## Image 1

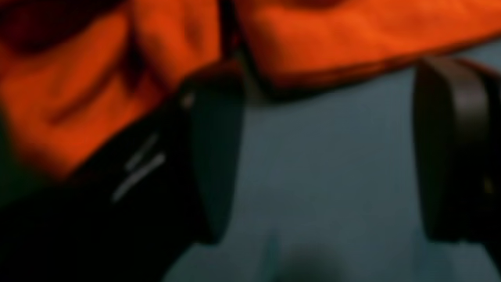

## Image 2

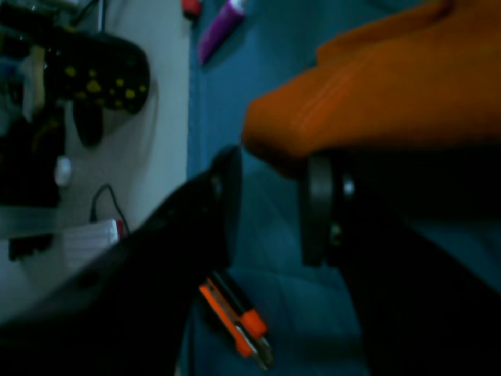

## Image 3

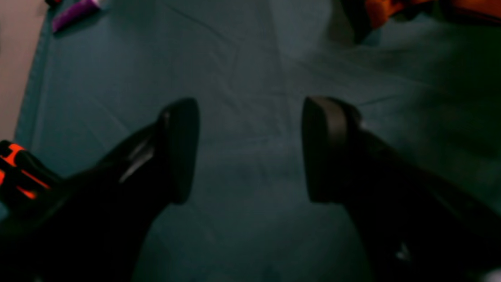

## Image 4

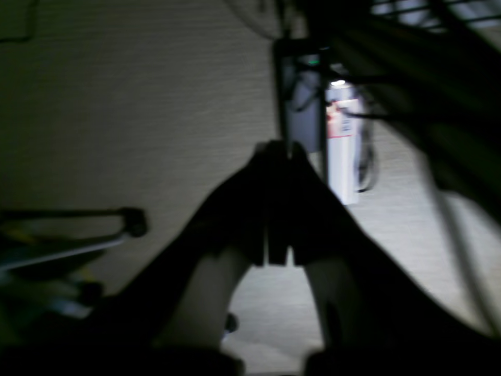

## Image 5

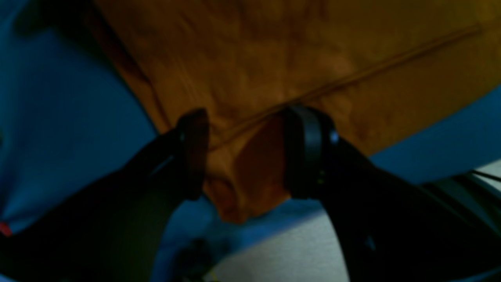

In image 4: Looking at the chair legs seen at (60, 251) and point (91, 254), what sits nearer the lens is the chair legs seen at (60, 251).
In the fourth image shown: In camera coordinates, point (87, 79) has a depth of 64.2cm.
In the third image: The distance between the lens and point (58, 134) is 27.1cm.
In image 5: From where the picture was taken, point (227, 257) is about 14.5cm away.
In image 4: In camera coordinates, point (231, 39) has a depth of 56.8cm.
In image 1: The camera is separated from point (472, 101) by 7.2cm.
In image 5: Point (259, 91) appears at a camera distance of 10.5cm.
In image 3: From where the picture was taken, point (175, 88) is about 25.5cm away.
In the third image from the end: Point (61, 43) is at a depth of 32.0cm.
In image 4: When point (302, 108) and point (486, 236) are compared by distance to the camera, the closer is point (302, 108).
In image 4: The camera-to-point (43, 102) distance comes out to 68.1cm.
